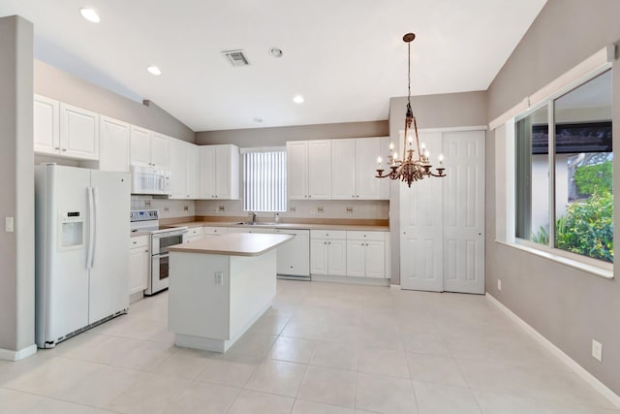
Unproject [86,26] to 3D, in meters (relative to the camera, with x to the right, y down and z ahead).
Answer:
(-2.42, -1.95, 2.98)

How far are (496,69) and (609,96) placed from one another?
1594 mm

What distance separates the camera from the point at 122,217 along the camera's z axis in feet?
10.3

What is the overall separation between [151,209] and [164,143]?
111cm

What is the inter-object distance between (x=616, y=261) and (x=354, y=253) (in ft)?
9.51

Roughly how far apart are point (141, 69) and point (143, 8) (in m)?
1.17

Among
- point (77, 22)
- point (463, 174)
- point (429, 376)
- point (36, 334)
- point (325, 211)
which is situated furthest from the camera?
point (325, 211)

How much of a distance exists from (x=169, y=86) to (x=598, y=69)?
15.6 ft

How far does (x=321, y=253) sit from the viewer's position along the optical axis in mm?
4480

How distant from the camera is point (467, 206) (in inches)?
153

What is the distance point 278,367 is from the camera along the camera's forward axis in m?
2.20

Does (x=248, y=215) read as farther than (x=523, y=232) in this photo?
Yes

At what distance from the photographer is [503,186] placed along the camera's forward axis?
341 cm

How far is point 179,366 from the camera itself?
7.27 ft

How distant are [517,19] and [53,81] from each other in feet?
16.6

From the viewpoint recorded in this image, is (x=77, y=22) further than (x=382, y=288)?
No

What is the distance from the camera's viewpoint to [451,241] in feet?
13.0

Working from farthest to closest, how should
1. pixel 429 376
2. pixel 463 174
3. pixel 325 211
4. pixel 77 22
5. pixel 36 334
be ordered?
pixel 325 211
pixel 463 174
pixel 77 22
pixel 36 334
pixel 429 376

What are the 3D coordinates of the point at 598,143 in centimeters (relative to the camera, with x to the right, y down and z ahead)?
(230, -51, 219)

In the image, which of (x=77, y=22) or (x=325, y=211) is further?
(x=325, y=211)

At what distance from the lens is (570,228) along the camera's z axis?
246 centimetres

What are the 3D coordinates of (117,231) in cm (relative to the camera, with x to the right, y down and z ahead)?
(-216, 27, 308)

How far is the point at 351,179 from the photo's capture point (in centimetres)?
464
